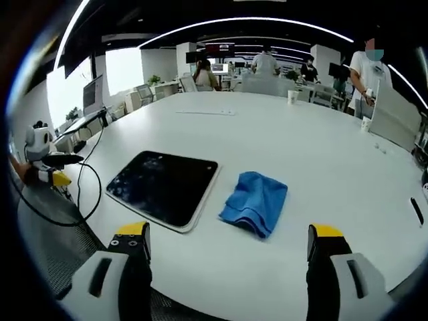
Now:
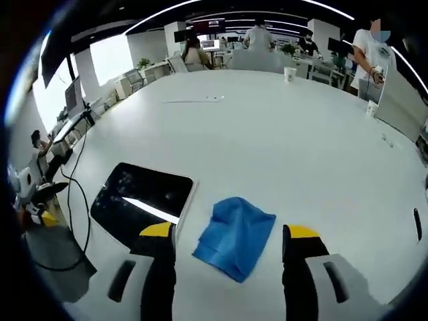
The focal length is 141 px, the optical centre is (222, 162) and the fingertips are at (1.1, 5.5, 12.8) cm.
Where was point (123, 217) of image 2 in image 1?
[146, 190]
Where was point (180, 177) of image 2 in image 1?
[205, 161]
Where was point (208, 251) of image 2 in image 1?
[234, 212]
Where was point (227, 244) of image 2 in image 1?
[253, 202]
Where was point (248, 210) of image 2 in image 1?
[266, 181]
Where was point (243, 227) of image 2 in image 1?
[263, 193]
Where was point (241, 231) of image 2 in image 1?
[262, 192]
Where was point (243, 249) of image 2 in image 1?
[265, 208]
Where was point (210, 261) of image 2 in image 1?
[238, 217]
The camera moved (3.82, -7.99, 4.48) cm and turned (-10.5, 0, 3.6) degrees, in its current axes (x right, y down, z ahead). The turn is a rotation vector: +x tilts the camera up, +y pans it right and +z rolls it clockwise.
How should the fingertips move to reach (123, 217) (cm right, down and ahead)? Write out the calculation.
Match in image 1: (146, 190)
Lens distortion: too large to triangulate
Depth by eye ≈ 18.9 cm
Right of the camera ≈ -17.4 cm
Down from the camera ≈ 9.8 cm
Offset = (right, down, depth) − fingertips = (-17.4, 9.8, 18.9) − (1.1, 5.5, 12.8) = (-18.5, 4.3, 6.1) cm
If I closed now, would that point be between the fingertips? no
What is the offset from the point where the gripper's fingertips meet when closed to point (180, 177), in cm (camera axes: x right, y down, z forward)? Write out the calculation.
Match in image 1: (205, 161)
Lens distortion: small
With the camera's turn undone = (205, 161) rotated by (10.5, 0, -3.6) degrees = (204, 136)
Shift in y = 136 − 177 = -41 px
Pixels from centre = 136 − 162 = -26 px
Depth = (focal length × move down − pixels from centre × move ahead) ÷ shift = (141 × (-7.99) − (-26) × 4.48) ÷ (-41) = (-1126.59 − (-116.48)) ÷ (-41) = -1010.11 ÷ (-41) = 24.6 cm
Right of the camera ≈ -7.6 cm
Down from the camera ≈ 2.7 cm
Offset = (right, down, depth) − fingertips = (-7.6, 2.7, 24.6) − (1.1, 5.5, 12.8) = (-8.7, -2.8, 11.8) cm
If I closed now, would that point be between the fingertips? no
